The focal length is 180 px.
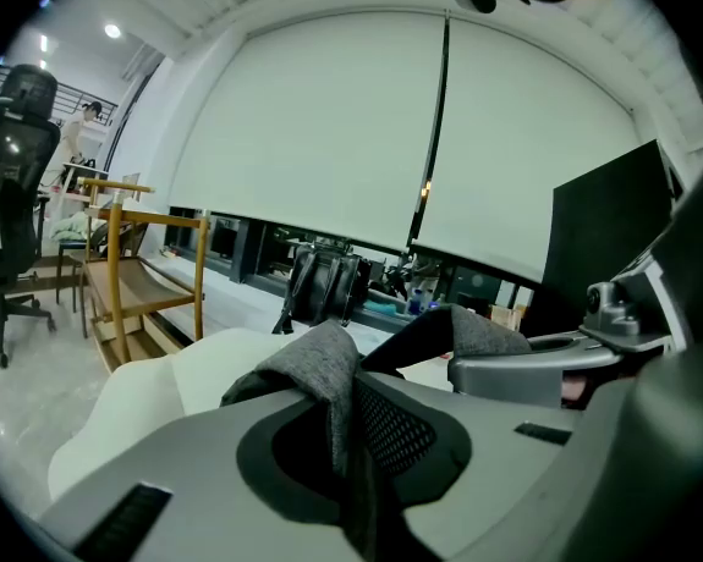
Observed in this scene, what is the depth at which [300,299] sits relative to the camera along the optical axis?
0.670 metres

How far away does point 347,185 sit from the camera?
70.3 centimetres

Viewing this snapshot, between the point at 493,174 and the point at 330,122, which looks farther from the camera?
the point at 330,122

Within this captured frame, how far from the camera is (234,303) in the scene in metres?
0.690

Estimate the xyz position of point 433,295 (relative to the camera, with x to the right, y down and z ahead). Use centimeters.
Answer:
(49.1, 8.4, 105.1)

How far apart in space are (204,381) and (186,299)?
26.2cm

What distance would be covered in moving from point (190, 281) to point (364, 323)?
0.905 metres

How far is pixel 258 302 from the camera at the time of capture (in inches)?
30.19

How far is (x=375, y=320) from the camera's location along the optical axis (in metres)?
0.813

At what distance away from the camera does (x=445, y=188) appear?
62.8 centimetres

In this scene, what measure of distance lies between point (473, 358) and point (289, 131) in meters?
1.096

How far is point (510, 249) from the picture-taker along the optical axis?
58.9cm

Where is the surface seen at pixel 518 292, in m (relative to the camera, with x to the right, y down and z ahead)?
(1.210, 0.083, 1.063)

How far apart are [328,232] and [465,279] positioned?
3.124 feet

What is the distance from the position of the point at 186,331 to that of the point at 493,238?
4.765 ft

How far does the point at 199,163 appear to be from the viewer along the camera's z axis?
90.4 cm

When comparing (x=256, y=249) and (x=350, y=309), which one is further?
(x=256, y=249)

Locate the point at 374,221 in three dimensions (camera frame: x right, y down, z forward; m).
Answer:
(0.090, -0.230, 0.691)

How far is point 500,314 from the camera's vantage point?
23.12 inches

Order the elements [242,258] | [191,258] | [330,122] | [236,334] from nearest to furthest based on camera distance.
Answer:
[236,334] < [330,122] < [242,258] < [191,258]

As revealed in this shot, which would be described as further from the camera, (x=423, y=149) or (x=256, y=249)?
(x=256, y=249)

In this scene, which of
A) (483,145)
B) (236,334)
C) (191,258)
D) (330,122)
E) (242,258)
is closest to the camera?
(236,334)

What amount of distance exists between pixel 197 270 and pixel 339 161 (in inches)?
26.26
